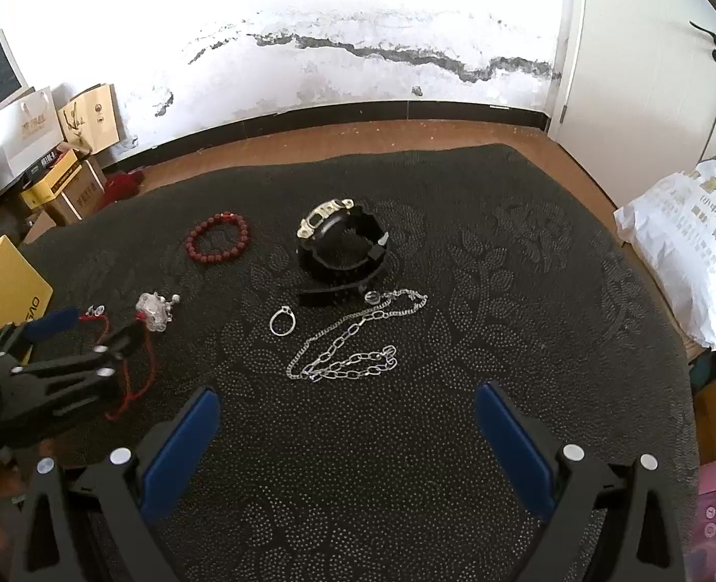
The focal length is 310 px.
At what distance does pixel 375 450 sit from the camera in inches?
6.42

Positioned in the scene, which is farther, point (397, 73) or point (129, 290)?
point (397, 73)

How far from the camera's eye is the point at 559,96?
1121 mm

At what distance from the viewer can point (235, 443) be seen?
16.6 centimetres

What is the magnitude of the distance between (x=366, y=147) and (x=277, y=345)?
3.926ft

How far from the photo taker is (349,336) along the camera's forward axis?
0.683 ft

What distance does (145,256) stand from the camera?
269 millimetres

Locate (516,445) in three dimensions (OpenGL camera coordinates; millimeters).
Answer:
(48, -45, -76)

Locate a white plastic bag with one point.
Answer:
[688, 242]

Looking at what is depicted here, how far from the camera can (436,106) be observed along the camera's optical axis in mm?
1302

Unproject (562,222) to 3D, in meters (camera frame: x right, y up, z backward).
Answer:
(0.214, 0.073, -0.270)

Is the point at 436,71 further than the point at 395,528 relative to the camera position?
Yes

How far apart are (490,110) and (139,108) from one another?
178.0cm

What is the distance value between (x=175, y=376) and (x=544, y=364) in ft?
0.864

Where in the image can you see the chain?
(354,358)

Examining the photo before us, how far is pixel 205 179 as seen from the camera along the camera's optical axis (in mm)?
343

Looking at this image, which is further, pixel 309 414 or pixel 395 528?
pixel 309 414

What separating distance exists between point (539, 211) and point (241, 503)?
36.0 cm

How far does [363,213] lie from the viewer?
23.3cm
